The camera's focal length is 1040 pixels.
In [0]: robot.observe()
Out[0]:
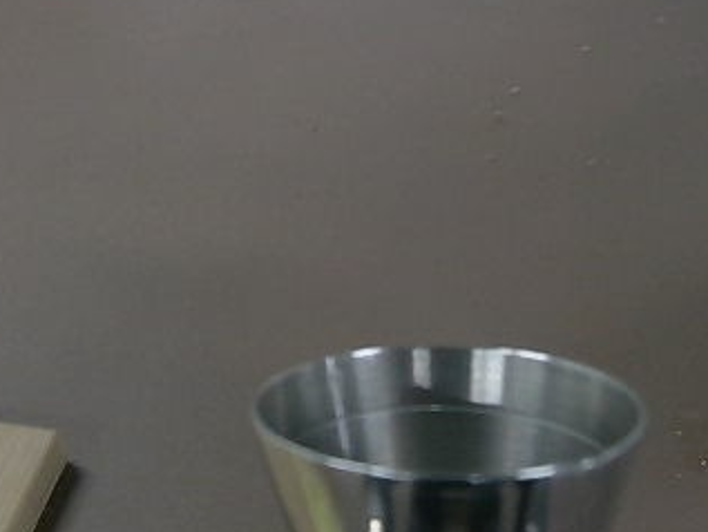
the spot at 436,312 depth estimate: 0.445 metres
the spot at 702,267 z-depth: 0.461 metres
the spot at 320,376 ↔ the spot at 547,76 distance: 0.467 metres
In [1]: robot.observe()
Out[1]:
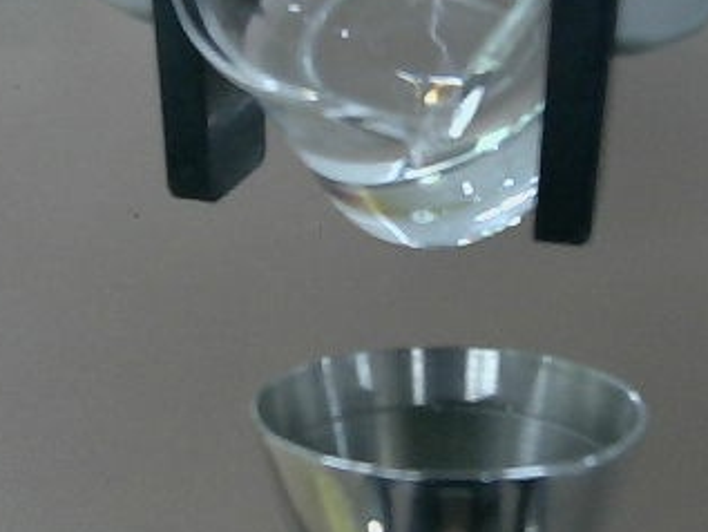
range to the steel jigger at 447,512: 0.106 metres
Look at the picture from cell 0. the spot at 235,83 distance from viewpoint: 0.584 metres
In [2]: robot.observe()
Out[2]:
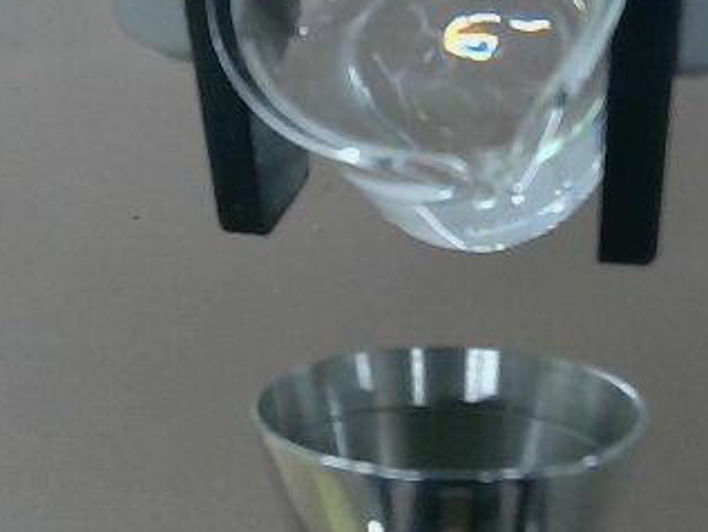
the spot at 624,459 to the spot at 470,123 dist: 0.042 metres
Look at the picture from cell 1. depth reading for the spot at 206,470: 0.399 metres
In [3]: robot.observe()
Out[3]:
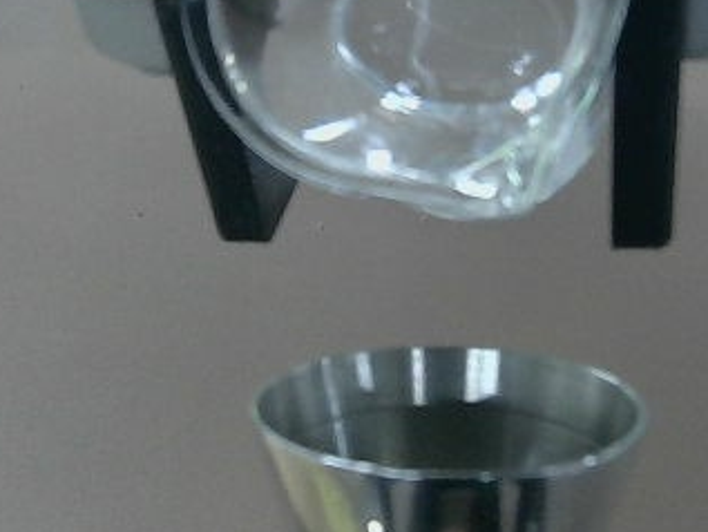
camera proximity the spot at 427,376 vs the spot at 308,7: the spot at 308,7
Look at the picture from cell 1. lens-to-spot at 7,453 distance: 0.412 metres
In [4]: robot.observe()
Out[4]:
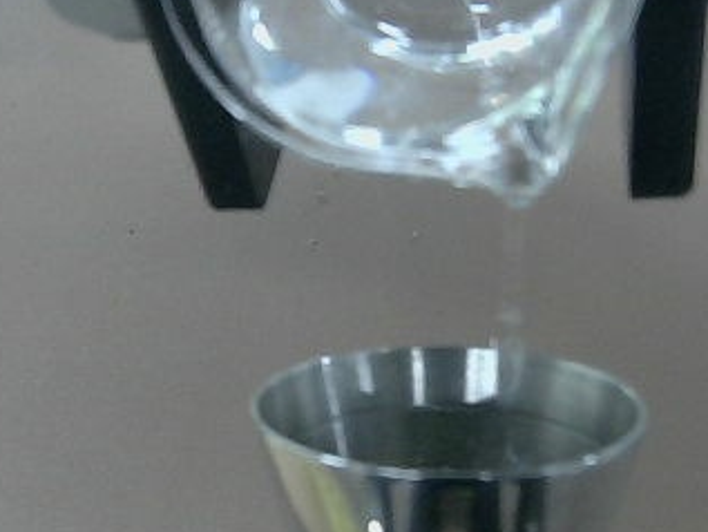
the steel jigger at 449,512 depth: 0.107 metres
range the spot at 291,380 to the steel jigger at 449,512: 0.037 metres
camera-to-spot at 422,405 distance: 0.146 metres
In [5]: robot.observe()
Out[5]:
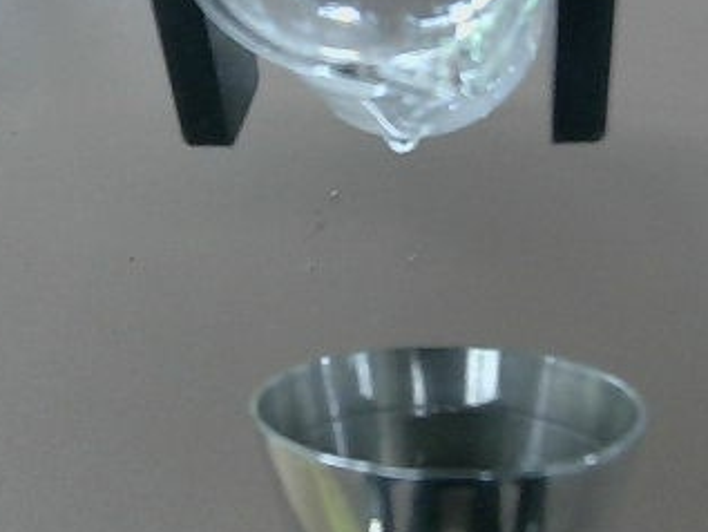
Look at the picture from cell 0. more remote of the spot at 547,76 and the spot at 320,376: the spot at 547,76
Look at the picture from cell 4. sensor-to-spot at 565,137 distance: 0.110 metres
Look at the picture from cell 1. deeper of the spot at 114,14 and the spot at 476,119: the spot at 114,14
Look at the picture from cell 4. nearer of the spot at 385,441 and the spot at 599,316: the spot at 385,441
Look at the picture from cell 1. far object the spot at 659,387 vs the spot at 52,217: the spot at 52,217
